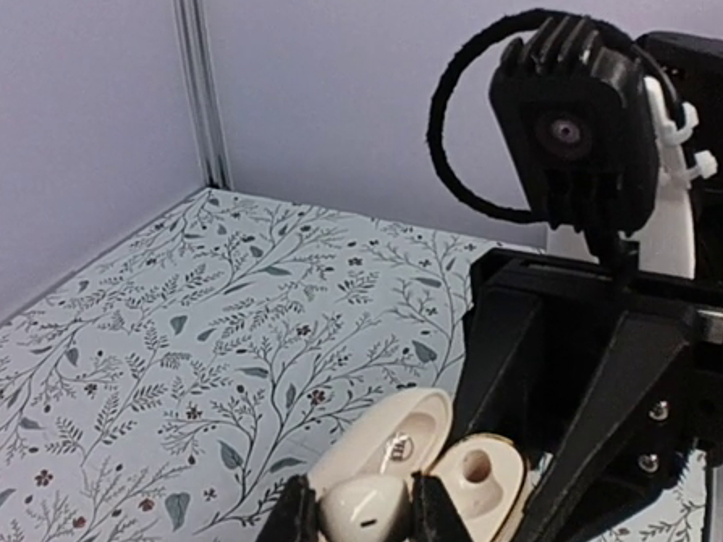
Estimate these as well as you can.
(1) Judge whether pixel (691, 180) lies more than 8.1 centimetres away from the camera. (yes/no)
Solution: yes
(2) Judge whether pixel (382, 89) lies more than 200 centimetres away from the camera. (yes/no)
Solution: no
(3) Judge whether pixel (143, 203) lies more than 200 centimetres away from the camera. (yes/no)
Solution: no
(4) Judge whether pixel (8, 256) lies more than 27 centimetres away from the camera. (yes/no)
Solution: yes
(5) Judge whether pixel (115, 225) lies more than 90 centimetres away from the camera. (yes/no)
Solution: no
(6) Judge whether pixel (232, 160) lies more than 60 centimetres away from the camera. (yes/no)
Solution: yes
